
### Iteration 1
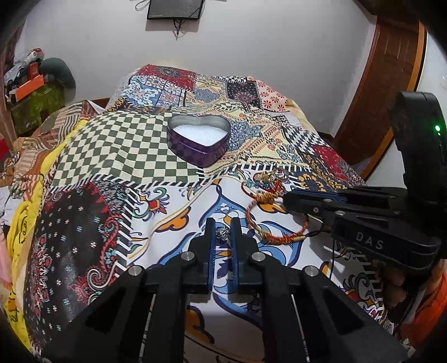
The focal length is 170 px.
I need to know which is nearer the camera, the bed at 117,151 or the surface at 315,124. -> bed at 117,151
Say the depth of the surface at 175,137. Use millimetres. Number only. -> 227

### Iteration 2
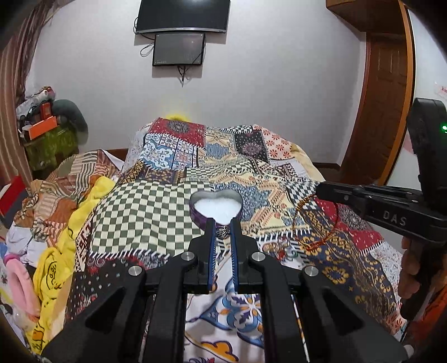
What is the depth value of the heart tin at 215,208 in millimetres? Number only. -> 314
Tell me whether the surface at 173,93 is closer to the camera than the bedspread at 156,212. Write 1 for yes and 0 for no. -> 0
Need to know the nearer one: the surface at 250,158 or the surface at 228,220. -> surface at 228,220
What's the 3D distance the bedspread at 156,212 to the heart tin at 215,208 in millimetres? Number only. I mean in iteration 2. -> 112
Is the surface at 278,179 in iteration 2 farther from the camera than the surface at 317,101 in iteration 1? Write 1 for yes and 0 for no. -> 0
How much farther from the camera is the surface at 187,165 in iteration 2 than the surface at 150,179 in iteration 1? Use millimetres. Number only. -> 367
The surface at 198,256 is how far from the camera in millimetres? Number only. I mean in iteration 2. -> 81
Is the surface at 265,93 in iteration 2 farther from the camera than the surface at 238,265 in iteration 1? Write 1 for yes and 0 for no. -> 1
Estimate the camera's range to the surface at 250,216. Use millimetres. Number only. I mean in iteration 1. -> 148
